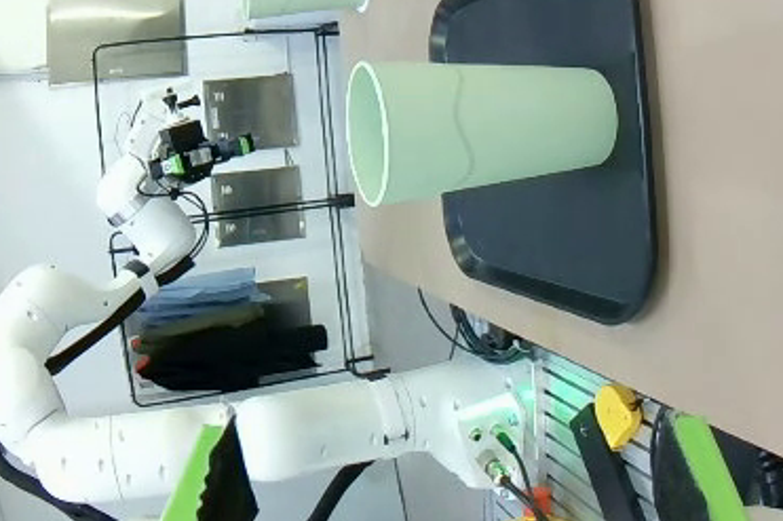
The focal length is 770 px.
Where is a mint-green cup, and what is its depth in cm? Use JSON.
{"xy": [435, 129], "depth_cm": 42.7}
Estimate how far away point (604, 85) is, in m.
0.48
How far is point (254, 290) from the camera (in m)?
4.16
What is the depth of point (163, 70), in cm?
396.5
